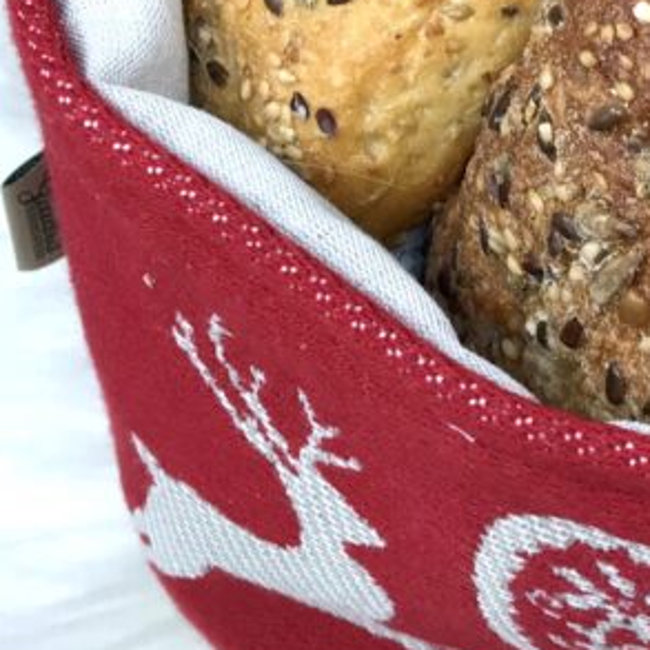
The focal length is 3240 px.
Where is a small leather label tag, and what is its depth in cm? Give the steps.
Pixel: (32, 216)
Edge pixels: (27, 160), (36, 267)
Apparent size = √((36 - 27)² + (267 - 160)²) = 107 px
Actual size ≈ 2.0 cm
Distance from the camera = focal length × actual size / apparent size = 3240 × 2.0 / 107 = 60.6 cm
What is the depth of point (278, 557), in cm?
58.1
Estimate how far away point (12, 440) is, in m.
0.710
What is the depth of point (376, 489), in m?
0.543
